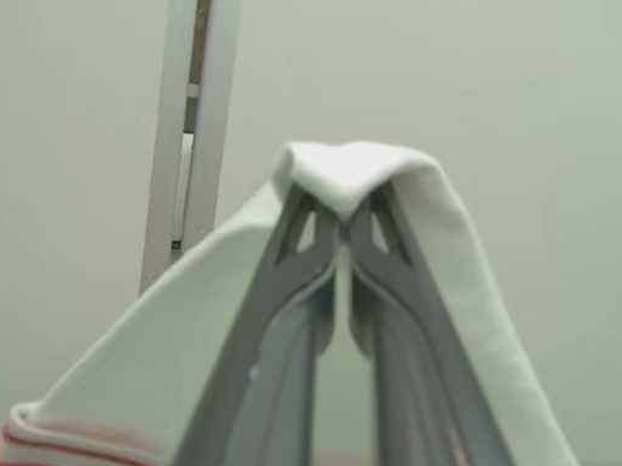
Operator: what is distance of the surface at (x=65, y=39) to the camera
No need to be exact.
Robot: 62 cm
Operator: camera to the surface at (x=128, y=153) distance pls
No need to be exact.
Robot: 68 cm
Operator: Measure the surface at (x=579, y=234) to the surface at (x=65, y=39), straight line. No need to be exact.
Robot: 88 cm
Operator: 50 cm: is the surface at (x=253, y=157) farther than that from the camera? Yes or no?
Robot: Yes
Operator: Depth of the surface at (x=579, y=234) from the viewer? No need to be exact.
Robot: 105 cm
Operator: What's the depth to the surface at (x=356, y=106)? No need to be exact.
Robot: 80 cm
